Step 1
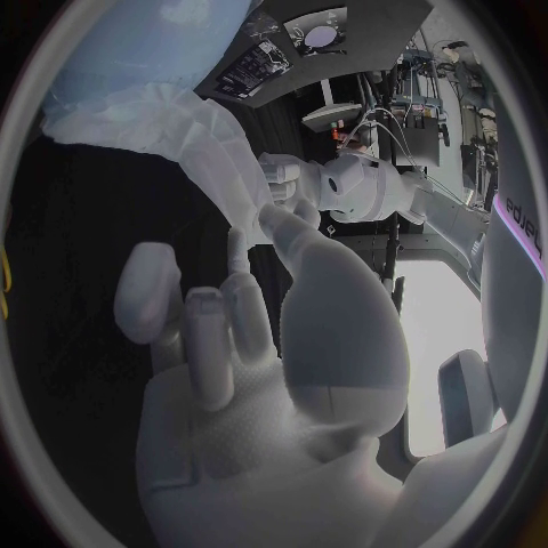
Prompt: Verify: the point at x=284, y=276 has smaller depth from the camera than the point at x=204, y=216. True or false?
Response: False

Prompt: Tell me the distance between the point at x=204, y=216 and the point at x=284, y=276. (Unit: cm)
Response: ~101.7 centimetres

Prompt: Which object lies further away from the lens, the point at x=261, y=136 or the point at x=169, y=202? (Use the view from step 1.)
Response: The point at x=261, y=136

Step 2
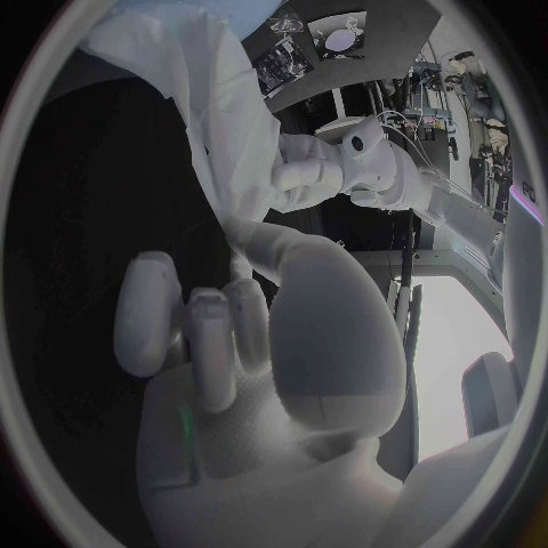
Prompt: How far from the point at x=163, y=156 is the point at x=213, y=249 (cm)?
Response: ~40.4 centimetres

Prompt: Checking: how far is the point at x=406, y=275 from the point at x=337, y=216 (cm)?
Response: ~248.2 centimetres

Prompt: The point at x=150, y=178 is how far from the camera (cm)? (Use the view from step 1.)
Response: ~44.3 centimetres

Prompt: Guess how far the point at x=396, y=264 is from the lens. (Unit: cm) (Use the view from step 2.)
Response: ~206.4 centimetres

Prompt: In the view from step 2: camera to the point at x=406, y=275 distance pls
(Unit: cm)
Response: ~45.8 centimetres

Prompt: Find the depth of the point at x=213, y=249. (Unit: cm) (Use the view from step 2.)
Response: ~70.3 centimetres

